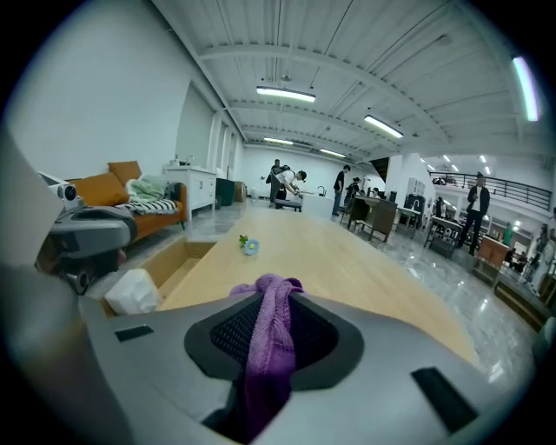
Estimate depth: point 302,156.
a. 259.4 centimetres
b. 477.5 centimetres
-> b. 477.5 centimetres
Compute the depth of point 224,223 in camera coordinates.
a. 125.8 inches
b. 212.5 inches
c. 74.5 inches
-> c. 74.5 inches
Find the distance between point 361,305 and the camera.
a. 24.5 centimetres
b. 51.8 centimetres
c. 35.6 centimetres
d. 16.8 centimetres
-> d. 16.8 centimetres
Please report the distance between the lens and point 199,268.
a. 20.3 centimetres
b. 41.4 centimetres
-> a. 20.3 centimetres
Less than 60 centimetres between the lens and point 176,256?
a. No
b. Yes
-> b. Yes
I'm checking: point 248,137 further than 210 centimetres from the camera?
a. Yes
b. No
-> a. Yes
